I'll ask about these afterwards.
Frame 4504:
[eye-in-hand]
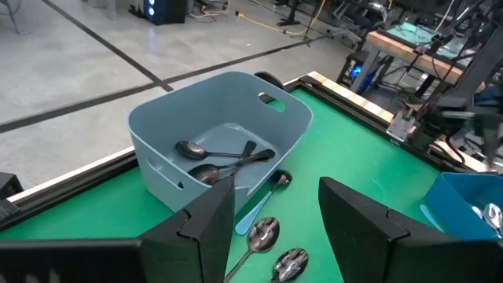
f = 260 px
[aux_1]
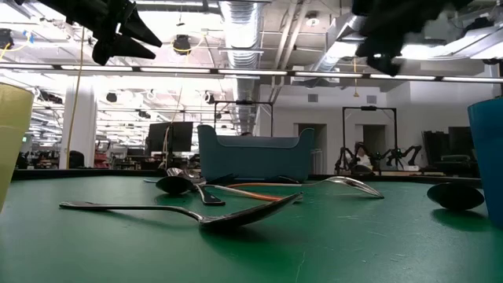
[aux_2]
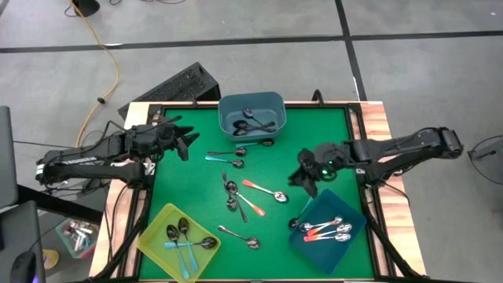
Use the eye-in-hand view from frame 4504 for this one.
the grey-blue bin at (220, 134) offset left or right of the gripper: left by 8 cm
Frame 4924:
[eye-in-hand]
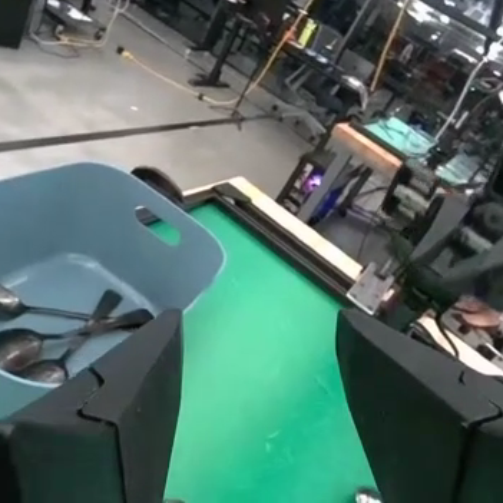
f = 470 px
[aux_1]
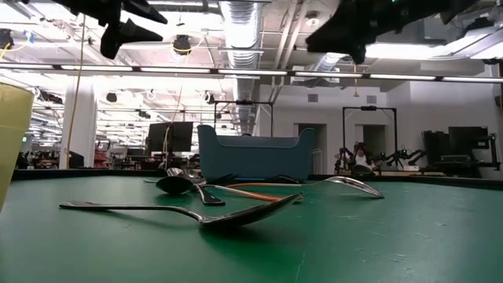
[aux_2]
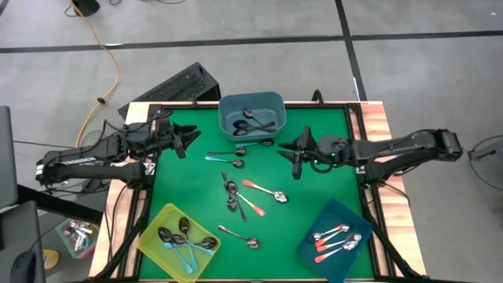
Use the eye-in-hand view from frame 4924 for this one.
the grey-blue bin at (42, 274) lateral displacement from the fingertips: left by 20 cm
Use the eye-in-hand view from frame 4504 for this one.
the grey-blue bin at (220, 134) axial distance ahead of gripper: 39 cm
